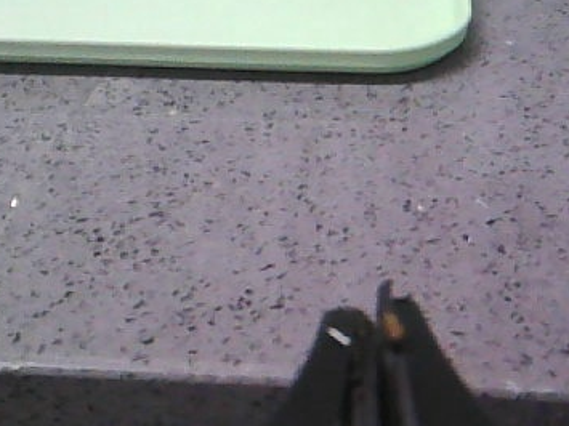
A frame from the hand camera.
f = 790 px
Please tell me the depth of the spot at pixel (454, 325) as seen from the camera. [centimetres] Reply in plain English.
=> The distance between the lens and the spot at pixel (454, 325) is 18.5 centimetres.
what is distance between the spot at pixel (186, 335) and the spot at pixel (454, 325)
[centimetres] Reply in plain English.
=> Going straight from the spot at pixel (186, 335) to the spot at pixel (454, 325) covers 6.2 centimetres.
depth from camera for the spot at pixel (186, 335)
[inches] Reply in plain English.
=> Measured from the camera, the spot at pixel (186, 335) is 7.5 inches away.
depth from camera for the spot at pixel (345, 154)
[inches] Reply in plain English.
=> From the lens, the spot at pixel (345, 154) is about 9.5 inches away.
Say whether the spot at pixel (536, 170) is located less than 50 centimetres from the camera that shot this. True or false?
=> True.
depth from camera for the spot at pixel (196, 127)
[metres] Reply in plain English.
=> From the viewpoint of this photo, the spot at pixel (196, 127) is 0.259 metres away.
